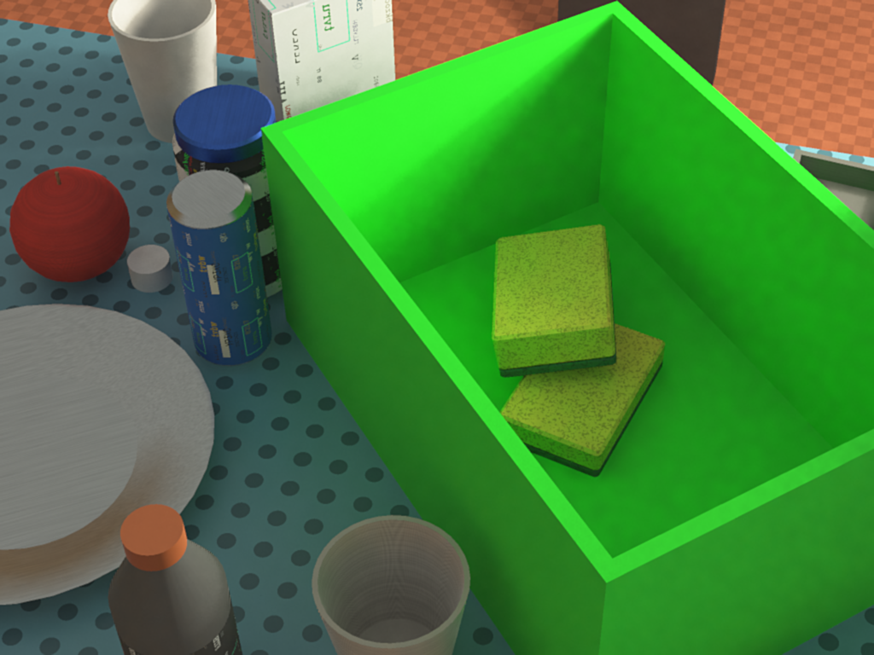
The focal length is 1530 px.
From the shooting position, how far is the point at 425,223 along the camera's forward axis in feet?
3.444

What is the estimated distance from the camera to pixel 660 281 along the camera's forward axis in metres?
1.072

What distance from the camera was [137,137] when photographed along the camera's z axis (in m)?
1.196

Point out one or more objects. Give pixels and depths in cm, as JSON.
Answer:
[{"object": "can", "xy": [220, 266], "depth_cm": 95.7}, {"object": "cap", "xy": [150, 268], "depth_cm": 106.9}]

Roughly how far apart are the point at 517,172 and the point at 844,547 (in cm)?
37.2

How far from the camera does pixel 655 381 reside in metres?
1.009

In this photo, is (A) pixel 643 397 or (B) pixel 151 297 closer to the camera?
(A) pixel 643 397

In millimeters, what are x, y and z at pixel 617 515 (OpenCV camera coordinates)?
(110, 115, 935)

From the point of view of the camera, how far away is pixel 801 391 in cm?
97.6

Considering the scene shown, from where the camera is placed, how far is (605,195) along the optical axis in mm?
1116

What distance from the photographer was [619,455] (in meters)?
0.967

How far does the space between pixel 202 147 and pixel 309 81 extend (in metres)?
0.117

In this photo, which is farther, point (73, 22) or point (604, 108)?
point (73, 22)

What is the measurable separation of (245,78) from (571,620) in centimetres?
63.3

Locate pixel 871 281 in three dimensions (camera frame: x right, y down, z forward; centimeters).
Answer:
(24.5, -2.6, 86.5)

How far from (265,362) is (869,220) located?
1.469 ft

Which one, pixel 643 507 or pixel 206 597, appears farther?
pixel 643 507

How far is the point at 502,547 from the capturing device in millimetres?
821
